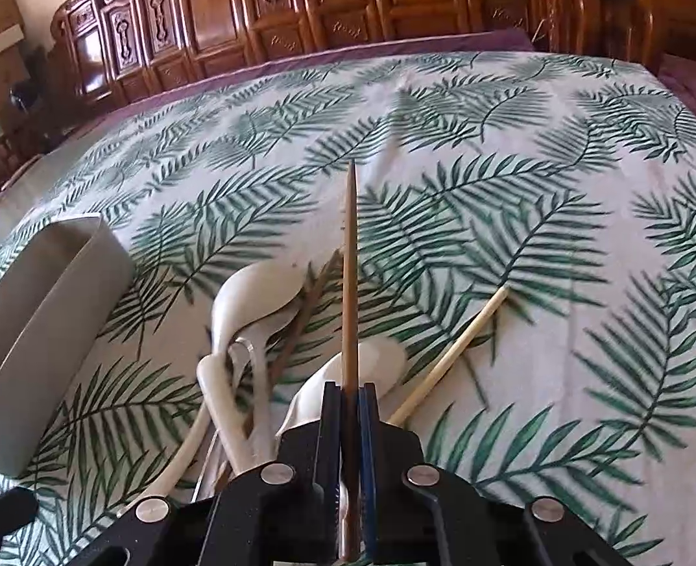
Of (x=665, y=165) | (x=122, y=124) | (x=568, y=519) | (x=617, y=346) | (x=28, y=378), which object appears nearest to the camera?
(x=568, y=519)

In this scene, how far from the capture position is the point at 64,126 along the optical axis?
1510mm

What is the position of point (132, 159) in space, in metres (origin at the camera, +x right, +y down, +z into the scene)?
(-0.306, -0.178, 0.490)

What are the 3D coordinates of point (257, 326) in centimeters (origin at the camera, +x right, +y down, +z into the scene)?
(-4.6, 2.2, 19.9)

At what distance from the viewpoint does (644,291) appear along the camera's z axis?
175mm

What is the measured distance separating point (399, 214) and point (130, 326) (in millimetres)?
199

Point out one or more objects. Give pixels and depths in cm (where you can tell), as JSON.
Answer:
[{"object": "leaf-print desk", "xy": [578, 315], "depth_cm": 17.8}, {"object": "pale bamboo chopstick", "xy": [449, 357], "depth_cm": 17.7}, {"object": "dark brown chopstick", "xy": [349, 276]}]

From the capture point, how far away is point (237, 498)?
69 mm

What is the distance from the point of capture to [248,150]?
39.1 centimetres

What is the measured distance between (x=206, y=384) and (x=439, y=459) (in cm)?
11.1

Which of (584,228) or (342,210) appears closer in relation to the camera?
(584,228)

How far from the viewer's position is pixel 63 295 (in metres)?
0.218

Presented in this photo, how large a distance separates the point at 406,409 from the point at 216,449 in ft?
0.302

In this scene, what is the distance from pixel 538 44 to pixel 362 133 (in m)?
0.762

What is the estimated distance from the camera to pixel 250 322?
198mm

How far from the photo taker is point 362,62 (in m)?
0.524

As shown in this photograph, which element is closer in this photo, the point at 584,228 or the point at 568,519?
the point at 568,519

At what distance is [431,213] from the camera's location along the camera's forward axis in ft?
0.825
